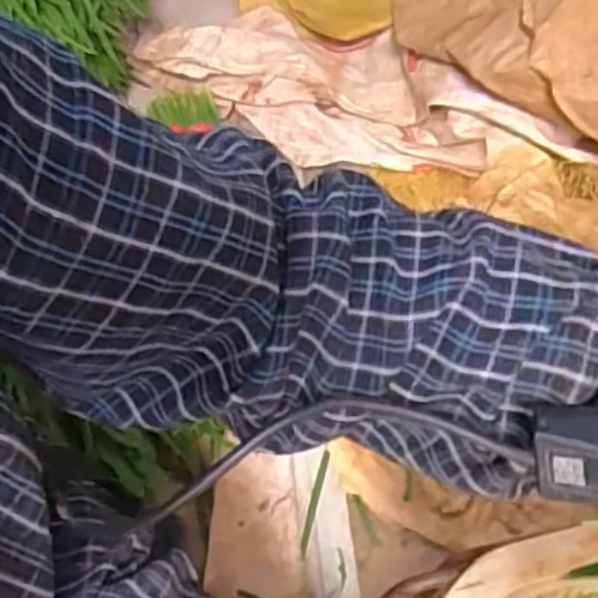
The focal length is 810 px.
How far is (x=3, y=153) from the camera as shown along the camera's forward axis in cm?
21.5

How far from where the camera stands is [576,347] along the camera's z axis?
1.027 feet

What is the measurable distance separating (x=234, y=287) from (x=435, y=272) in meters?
0.082

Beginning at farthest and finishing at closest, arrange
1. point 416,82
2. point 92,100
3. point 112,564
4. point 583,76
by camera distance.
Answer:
point 416,82 → point 583,76 → point 112,564 → point 92,100

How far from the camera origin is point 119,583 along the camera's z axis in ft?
1.376

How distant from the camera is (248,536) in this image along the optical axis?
791mm

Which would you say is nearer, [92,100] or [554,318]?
[92,100]

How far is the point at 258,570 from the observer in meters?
0.778

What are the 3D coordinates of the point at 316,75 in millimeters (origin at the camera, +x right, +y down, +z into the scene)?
(22, -279, 1000)

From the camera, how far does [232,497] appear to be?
799 millimetres

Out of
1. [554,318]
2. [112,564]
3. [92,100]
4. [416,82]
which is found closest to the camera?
[92,100]

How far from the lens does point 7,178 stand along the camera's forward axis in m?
0.215

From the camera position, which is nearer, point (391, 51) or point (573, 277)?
point (573, 277)

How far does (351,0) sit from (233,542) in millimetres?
669

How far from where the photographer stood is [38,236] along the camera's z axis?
22.9cm

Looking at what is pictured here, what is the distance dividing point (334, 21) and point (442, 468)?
0.784 metres

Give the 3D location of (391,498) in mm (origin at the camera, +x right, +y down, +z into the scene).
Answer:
(87, 189, 801)

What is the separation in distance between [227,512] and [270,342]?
0.529 metres

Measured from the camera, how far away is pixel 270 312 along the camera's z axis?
29.9cm

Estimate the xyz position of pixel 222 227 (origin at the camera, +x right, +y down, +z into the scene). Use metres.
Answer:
(-0.026, -0.024, 0.269)

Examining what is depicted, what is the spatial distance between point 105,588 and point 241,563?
1.250 feet

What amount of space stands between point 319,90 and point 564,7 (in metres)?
0.300
